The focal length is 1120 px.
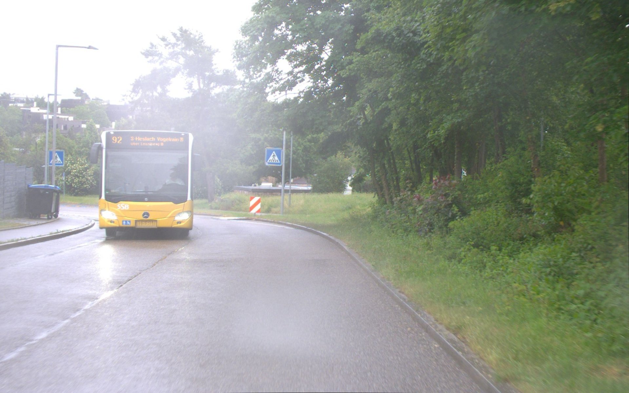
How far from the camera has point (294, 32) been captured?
3691cm

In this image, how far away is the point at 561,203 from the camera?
704 inches

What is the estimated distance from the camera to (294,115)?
114 ft

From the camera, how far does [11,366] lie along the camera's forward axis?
9002 mm

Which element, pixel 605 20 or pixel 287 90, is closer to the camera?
pixel 605 20

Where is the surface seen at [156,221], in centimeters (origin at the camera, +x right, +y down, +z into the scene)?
(-427, 79, 3079)

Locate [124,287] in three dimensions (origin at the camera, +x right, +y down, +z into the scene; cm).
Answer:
(-268, 134, 1599)

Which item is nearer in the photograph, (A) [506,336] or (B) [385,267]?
(A) [506,336]

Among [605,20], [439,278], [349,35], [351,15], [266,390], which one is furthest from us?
[351,15]

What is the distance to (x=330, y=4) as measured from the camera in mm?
38591

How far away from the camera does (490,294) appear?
13218mm

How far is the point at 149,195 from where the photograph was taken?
101 feet

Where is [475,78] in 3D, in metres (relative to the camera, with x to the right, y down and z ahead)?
(2.82, -1.97, 19.46)

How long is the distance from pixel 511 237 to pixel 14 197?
25237 millimetres

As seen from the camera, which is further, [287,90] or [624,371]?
[287,90]

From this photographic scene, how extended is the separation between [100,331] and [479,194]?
64.3 ft

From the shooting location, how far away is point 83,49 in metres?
57.7

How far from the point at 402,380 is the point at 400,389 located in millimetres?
444

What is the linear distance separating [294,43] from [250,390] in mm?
26972

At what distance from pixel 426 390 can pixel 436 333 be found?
2733 millimetres

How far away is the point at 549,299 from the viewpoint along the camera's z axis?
1127cm

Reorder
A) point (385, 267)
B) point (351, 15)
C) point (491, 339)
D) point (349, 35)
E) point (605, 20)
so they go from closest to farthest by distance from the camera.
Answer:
point (491, 339)
point (605, 20)
point (385, 267)
point (349, 35)
point (351, 15)

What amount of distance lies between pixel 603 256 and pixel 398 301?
2614 millimetres
